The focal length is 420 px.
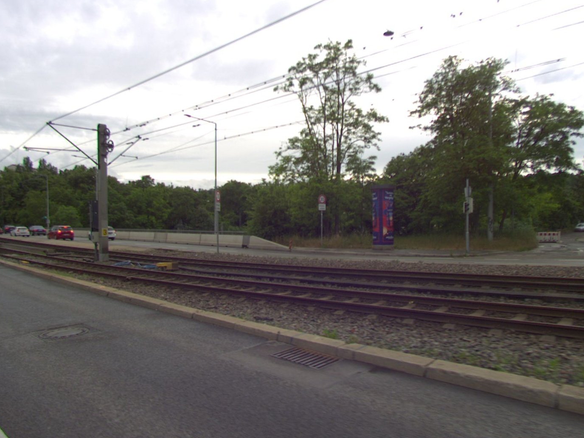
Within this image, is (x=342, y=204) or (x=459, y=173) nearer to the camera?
(x=459, y=173)

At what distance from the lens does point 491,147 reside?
27.6 meters

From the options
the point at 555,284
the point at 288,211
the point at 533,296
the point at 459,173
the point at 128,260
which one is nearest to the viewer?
the point at 533,296

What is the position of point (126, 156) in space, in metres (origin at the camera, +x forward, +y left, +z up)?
(21.69, 8.40, 3.08)

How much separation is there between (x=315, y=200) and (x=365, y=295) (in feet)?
83.2

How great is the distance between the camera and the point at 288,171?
3311 cm

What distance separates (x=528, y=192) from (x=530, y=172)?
24.0 feet

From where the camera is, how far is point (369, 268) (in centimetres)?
1441

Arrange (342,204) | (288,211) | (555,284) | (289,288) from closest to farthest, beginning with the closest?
(555,284) → (289,288) → (342,204) → (288,211)

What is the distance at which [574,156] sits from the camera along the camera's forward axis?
33.2 meters

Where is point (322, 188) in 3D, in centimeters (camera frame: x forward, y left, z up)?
(2998, -218, 209)

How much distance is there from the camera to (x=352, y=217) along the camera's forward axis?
37.7 m

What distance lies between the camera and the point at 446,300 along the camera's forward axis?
7999 millimetres

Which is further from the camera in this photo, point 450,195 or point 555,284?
point 450,195

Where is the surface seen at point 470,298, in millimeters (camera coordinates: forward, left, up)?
(8332, -3540, -1524)

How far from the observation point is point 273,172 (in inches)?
1298

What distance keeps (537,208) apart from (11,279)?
38.6m

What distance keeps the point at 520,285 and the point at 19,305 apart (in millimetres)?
10539

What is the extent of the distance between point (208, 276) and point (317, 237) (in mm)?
23887

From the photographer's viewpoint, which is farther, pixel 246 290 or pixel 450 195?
pixel 450 195

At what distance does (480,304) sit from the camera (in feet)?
24.8

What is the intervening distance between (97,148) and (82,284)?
1192 cm

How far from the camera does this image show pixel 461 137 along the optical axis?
32174 mm
